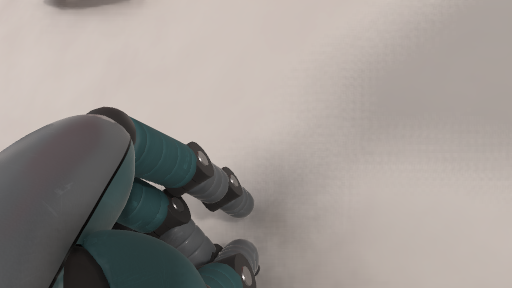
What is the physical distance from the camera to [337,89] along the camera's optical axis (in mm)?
234

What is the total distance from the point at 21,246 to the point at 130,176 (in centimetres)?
4.1

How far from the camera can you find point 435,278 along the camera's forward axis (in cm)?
17.3

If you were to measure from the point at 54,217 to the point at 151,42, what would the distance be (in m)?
0.27

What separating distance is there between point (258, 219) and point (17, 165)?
138mm

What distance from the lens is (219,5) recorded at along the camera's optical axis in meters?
0.32

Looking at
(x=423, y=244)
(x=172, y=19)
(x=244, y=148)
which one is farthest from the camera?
(x=172, y=19)

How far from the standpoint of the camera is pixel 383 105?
216 mm

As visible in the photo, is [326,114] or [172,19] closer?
[326,114]

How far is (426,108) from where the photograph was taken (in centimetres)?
20.4

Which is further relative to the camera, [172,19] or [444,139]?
[172,19]

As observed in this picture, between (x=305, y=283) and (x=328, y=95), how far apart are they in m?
0.09

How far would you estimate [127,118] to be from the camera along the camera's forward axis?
144 millimetres

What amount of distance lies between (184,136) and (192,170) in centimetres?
11.0

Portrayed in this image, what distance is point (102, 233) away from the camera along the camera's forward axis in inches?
4.00

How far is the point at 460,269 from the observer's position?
0.558ft

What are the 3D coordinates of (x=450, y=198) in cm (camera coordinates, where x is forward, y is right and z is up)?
(18.3, 7.4, -2.1)

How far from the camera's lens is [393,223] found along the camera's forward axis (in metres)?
0.19

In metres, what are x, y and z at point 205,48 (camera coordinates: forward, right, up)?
(0.306, -0.032, 0.061)

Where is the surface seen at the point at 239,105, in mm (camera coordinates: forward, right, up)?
(266, -9, 21)

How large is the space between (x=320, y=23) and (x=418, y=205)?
11.8 cm

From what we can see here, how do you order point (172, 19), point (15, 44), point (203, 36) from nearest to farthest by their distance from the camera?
point (203, 36) → point (172, 19) → point (15, 44)

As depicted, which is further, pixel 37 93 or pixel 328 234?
pixel 37 93
